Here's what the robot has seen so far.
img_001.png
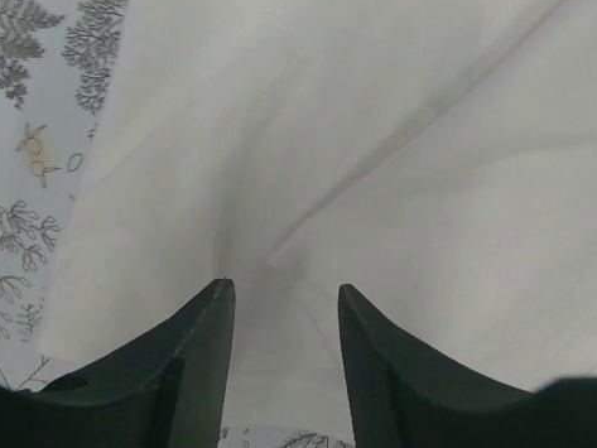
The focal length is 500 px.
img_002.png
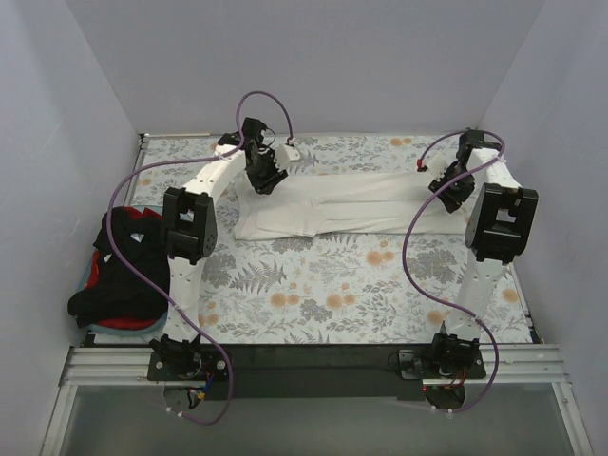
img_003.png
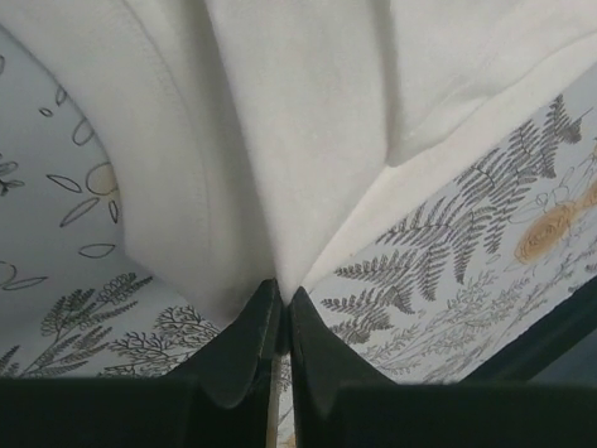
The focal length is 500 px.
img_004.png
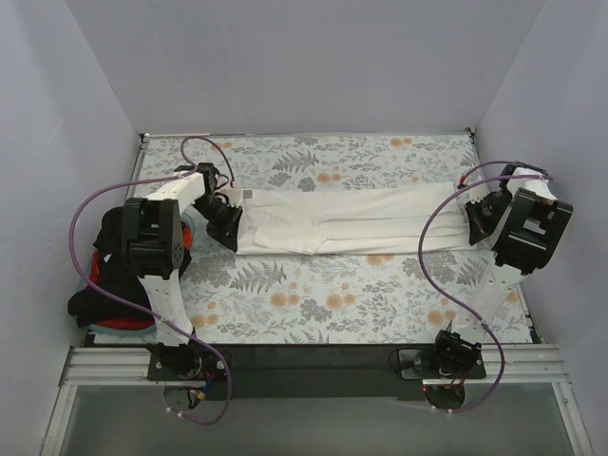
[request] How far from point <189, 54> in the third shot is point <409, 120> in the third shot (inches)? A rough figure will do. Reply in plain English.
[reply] Roughly 3 in.
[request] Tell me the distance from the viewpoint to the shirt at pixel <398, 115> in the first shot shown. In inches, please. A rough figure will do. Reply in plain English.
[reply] Around 7 in.
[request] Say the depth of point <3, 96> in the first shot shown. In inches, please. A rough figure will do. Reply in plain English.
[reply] The camera is 7 in from point <3, 96> in the first shot shown.
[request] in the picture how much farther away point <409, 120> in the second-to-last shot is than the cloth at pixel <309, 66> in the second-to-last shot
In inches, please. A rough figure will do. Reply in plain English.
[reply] Around 1 in deeper.
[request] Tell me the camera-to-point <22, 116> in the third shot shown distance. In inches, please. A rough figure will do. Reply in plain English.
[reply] About 4 in.
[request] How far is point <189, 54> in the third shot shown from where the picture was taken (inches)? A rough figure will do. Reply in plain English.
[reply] Close to 4 in.
